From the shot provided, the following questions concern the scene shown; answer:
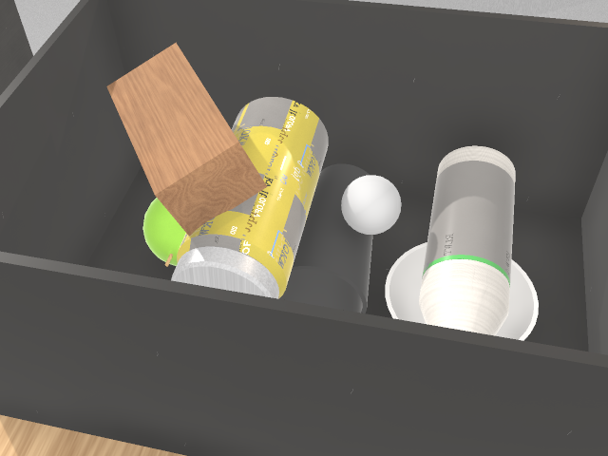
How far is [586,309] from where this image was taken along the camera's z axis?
0.504 meters

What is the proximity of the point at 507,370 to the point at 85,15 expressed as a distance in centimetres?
36.4

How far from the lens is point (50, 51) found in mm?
448

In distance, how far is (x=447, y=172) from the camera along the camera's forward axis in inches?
19.71

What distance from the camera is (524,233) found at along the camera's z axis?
55.6 cm

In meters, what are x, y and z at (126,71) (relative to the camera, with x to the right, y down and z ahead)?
(-0.140, -0.124, 0.556)

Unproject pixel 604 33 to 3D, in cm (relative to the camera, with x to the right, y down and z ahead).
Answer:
(18.9, -12.2, 45.0)

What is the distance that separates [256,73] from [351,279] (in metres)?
0.181

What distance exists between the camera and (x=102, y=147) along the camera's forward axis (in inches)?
21.20

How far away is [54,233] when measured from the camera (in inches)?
19.15

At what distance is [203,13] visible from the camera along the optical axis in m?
0.503

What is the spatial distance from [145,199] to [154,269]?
79 millimetres

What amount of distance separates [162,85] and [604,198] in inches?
12.30

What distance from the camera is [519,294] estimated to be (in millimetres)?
496

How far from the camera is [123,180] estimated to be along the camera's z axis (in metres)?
0.586

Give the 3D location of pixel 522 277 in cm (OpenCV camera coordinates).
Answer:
(15.1, 3.5, 49.7)

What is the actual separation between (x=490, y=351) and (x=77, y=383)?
0.234 m
